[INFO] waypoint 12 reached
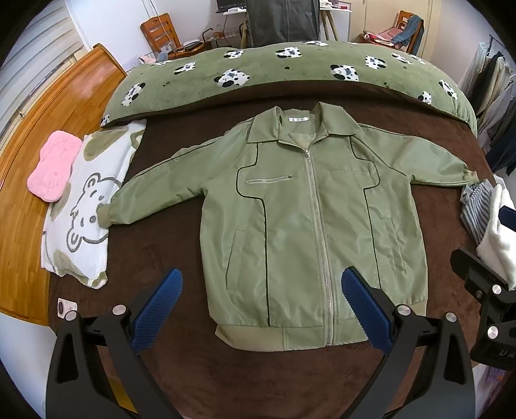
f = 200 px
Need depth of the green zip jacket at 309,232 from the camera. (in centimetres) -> 42
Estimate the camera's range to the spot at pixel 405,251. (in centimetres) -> 36
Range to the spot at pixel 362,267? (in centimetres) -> 36
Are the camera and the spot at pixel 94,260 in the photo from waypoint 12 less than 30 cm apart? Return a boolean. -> false
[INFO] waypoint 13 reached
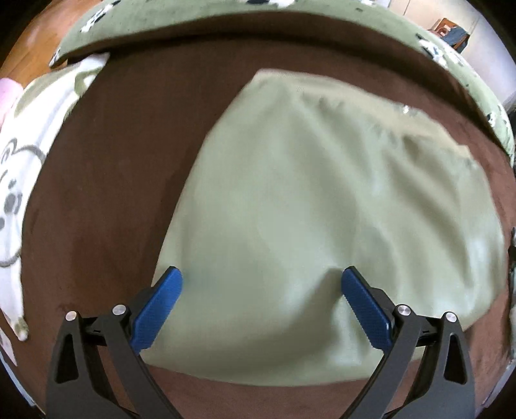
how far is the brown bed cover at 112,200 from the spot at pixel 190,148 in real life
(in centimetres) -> 11
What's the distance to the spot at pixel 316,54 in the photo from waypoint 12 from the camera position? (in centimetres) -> 53
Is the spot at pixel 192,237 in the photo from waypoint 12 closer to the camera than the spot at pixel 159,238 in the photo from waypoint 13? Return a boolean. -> false
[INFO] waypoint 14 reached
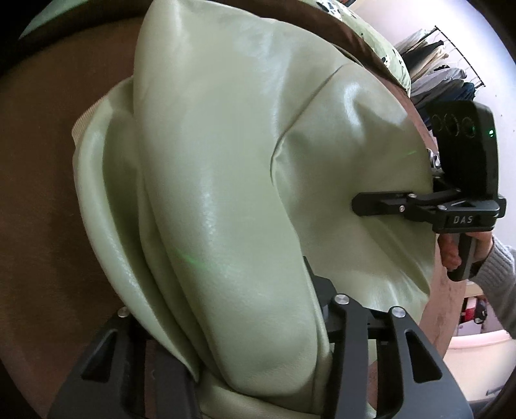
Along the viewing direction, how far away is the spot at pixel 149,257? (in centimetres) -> 6
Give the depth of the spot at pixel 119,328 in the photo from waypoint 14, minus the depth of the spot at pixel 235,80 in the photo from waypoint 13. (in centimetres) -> -18
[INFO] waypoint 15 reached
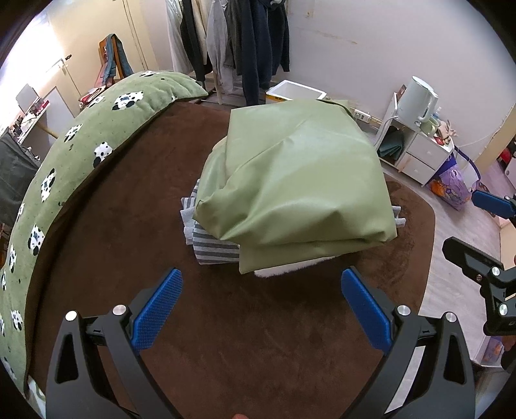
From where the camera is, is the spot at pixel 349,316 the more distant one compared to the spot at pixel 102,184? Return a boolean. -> false
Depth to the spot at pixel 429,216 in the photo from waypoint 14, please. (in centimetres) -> 12
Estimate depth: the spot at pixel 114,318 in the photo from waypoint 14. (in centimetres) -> 6
